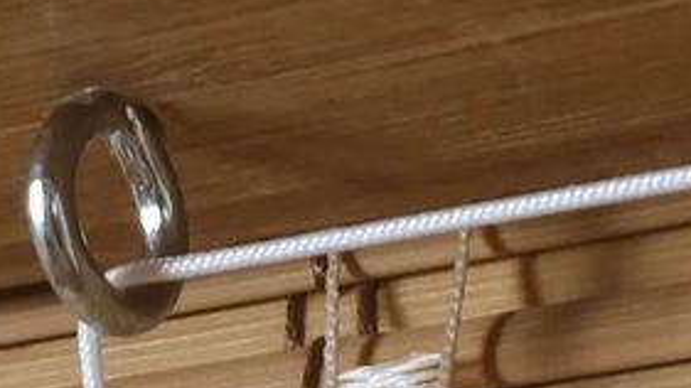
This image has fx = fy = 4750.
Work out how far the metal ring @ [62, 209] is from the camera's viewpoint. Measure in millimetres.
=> 298
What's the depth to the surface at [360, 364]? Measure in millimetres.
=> 322
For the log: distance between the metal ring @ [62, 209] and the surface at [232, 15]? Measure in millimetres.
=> 16
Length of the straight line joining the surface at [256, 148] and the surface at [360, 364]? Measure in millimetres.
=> 18
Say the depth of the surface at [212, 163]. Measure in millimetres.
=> 315
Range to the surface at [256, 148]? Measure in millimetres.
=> 313
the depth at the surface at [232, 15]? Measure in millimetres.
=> 298
